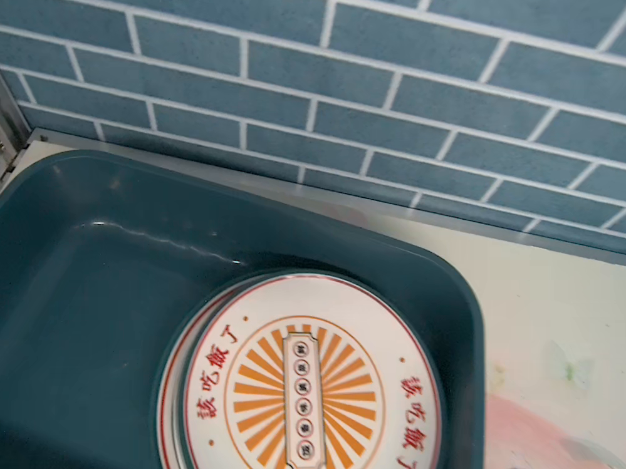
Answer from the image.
Estimate how far from the lens the point at [337, 412] is. (in meters) Number only.
=> 0.291
Where along the depth axis is the point at [378, 164], counting from the camera (meters)? Number only.
=> 0.417
How far apart are the point at [337, 412] and the point at [304, 36] in real space, point to point (meters)? Number only.
=> 0.259
Need depth of the point at [10, 247] from the camera. (in meters) Number only.
=> 0.304
dist the point at [10, 247] to the point at [415, 63] (meters)? Number only.
=> 0.331
